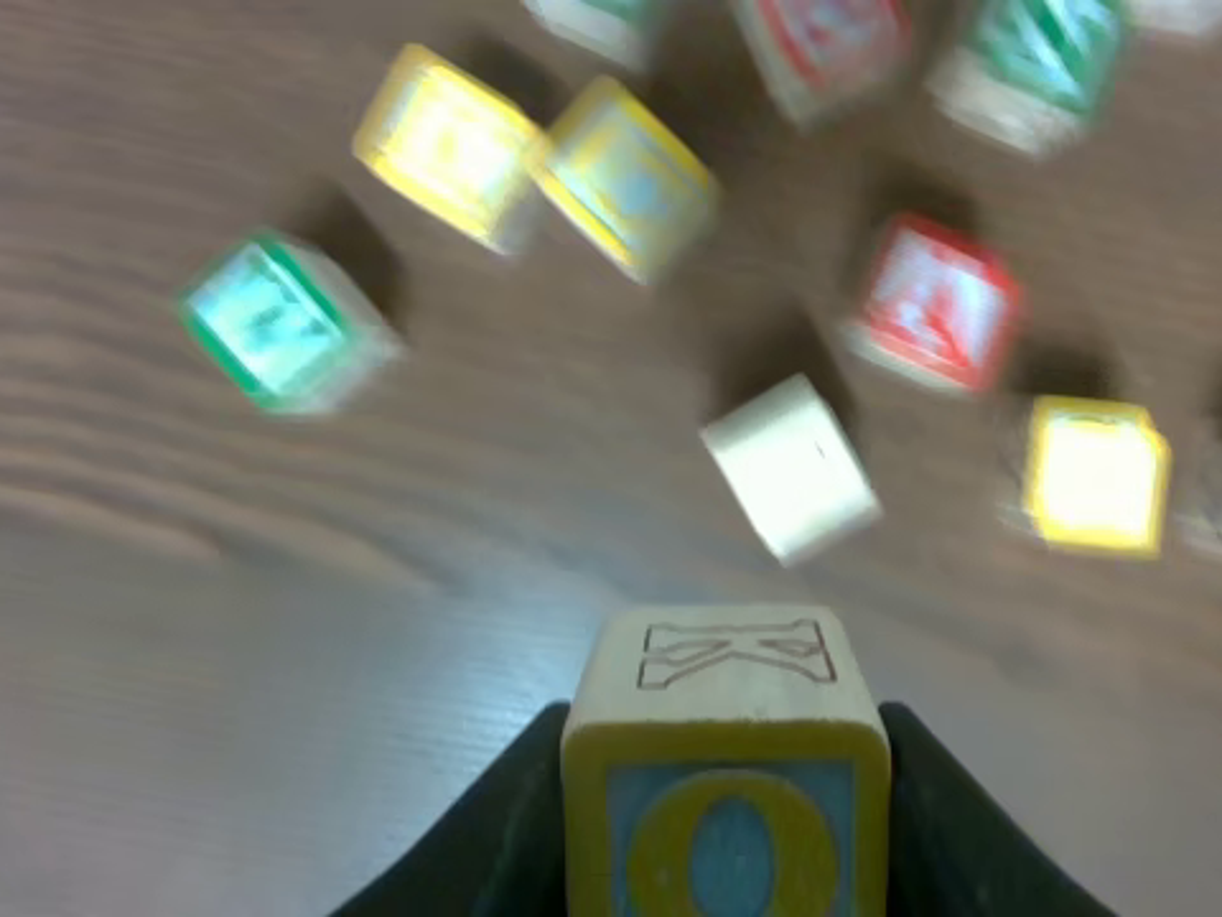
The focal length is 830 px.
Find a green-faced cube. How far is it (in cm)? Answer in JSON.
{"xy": [286, 322], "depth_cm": 19.4}
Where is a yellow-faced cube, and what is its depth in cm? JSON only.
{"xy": [449, 143], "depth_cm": 19.2}
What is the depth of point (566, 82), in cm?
22.1
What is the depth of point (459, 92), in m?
0.191
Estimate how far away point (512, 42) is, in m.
0.219
